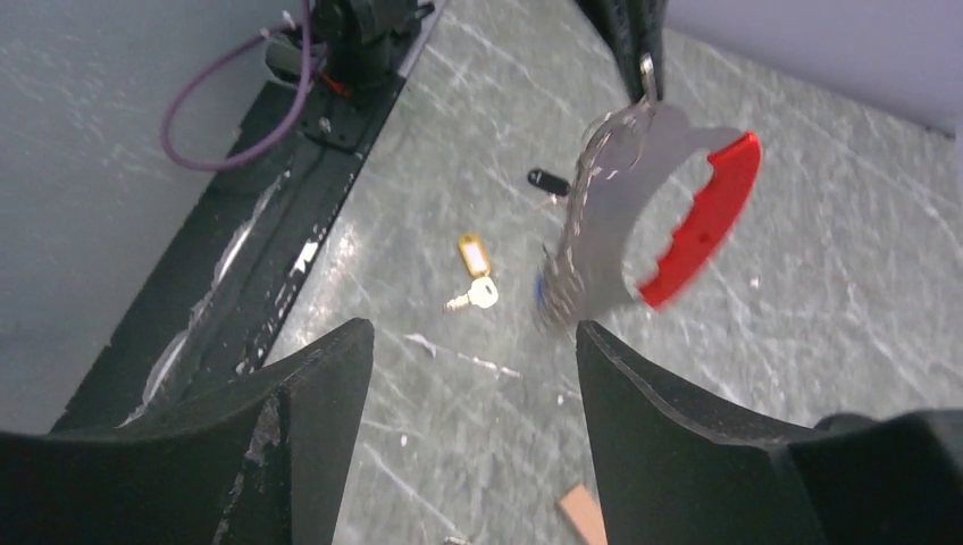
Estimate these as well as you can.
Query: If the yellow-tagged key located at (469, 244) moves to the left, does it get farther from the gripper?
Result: Yep
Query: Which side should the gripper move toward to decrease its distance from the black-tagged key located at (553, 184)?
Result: Right
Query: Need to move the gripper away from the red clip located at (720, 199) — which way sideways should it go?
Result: Left
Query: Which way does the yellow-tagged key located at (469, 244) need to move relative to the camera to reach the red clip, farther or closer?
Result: Closer
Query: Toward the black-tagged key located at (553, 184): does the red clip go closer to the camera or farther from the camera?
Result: Farther
